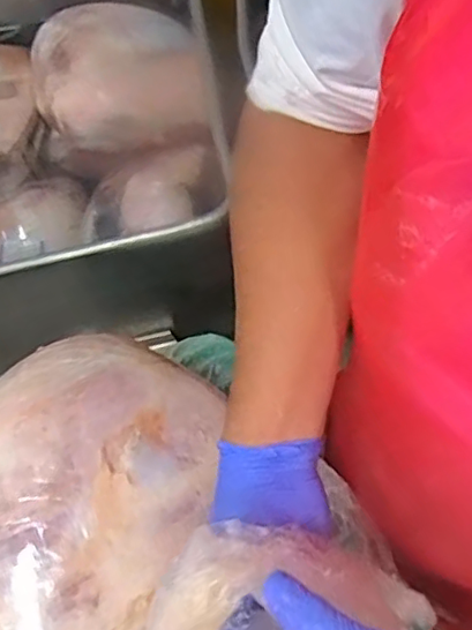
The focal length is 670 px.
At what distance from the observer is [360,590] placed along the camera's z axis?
43.1 centimetres

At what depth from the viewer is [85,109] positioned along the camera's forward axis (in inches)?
43.95

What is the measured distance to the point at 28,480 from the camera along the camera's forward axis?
0.521m

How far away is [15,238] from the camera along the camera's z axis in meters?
1.174

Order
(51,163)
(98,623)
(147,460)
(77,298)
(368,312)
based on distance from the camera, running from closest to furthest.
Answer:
1. (368,312)
2. (98,623)
3. (147,460)
4. (77,298)
5. (51,163)

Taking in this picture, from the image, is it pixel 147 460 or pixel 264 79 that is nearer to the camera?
pixel 264 79

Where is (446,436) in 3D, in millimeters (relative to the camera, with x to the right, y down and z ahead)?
(117, 67, 368)

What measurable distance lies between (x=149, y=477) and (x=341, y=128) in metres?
0.298

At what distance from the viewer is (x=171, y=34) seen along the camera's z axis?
1.112 meters

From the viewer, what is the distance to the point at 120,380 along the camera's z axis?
585 millimetres

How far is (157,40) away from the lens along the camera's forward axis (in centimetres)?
110.8

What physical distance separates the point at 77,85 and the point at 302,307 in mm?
822

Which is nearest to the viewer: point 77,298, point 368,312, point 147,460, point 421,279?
point 421,279

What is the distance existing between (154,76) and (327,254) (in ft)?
2.714

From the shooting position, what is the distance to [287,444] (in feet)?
1.425

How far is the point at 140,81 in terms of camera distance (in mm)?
1130

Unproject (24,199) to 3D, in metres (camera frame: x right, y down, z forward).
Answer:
(-0.370, -0.205, 1.194)

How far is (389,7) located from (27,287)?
81.1cm

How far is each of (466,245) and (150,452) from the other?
34.5cm

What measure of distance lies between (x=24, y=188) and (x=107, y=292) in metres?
0.286

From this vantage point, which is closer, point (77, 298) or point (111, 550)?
point (111, 550)

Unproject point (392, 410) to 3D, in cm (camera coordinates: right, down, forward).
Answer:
(10.1, 6.1, 42.6)
